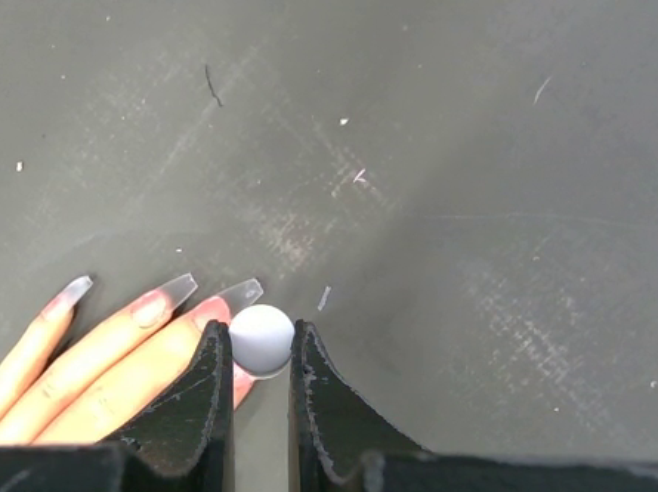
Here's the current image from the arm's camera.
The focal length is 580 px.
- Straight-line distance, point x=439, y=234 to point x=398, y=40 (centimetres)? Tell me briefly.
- Approximately 5.6 centimeters.
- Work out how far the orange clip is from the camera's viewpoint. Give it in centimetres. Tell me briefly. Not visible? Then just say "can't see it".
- can't see it
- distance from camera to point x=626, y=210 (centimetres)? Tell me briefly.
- Approximately 16.3 centimeters.
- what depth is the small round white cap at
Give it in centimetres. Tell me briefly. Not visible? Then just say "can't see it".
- Roughly 12.8 centimeters from the viewpoint.
